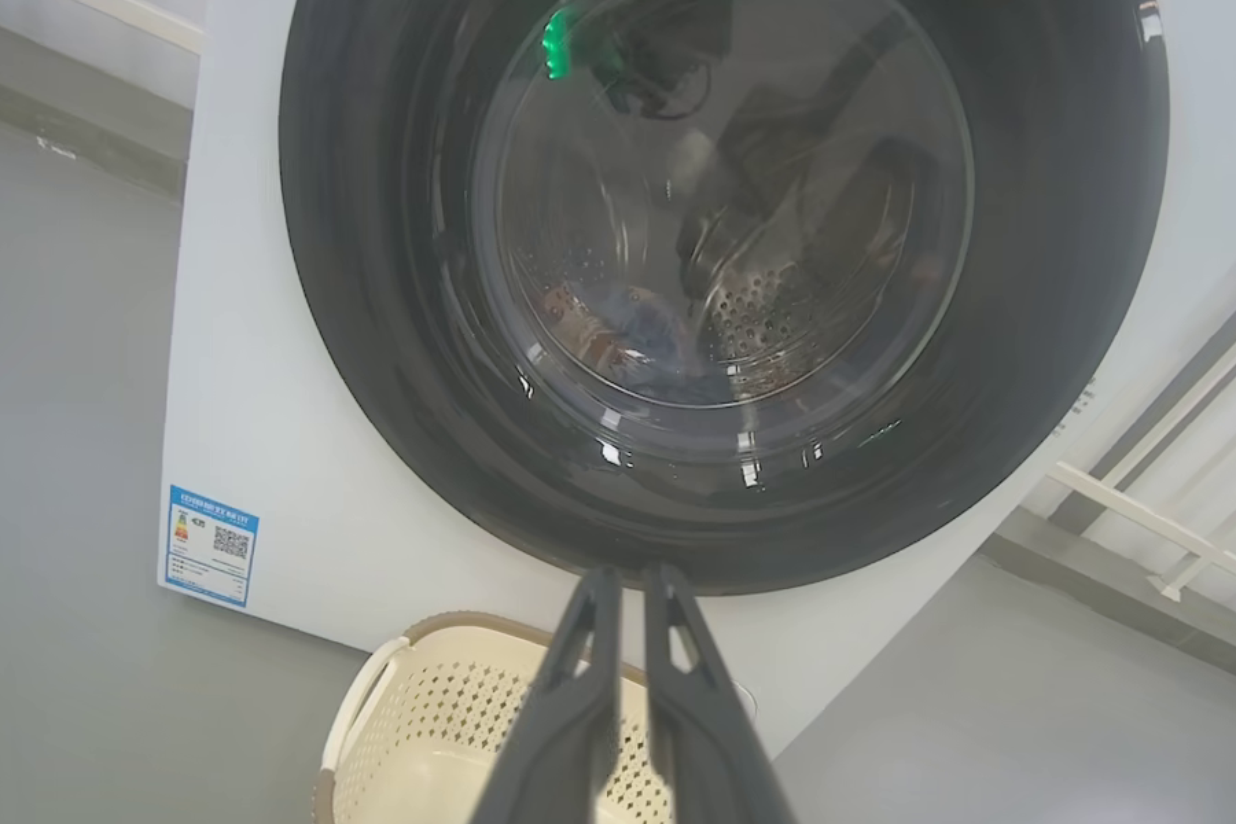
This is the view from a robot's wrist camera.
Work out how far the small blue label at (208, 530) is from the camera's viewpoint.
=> 52.3 cm
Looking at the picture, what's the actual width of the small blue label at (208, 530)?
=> 7.2 cm
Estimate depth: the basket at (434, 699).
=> 56.3 cm
